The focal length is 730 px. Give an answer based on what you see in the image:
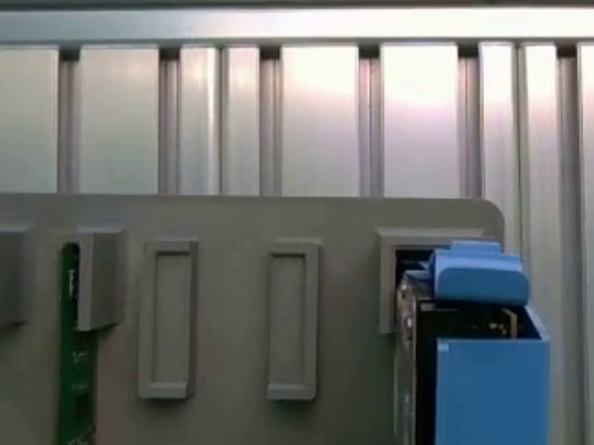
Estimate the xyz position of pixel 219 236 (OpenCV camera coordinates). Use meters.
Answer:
(-0.028, 0.005, 0.284)

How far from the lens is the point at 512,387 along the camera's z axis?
0.12m

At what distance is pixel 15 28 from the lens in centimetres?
30.5

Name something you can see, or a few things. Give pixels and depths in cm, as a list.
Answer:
- green memory stick (67, 438): 27.2 cm

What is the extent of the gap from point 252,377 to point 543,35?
0.577ft

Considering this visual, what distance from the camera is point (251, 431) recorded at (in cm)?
28.2

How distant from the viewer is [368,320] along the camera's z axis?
277 mm

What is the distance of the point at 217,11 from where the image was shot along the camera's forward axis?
0.30 m

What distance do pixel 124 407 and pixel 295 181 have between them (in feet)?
0.35

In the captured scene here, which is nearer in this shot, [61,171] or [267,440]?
[267,440]

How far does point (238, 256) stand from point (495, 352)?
0.17 metres

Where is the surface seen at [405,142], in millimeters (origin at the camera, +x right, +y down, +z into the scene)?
(43, -32, 285)

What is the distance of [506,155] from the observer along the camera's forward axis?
0.28 m

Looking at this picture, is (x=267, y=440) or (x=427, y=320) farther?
(x=267, y=440)

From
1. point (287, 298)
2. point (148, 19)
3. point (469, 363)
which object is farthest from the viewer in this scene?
point (148, 19)

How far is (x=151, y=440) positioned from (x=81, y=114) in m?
0.13

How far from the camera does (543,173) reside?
0.28 metres

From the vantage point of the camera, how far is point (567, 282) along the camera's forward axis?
0.908 ft
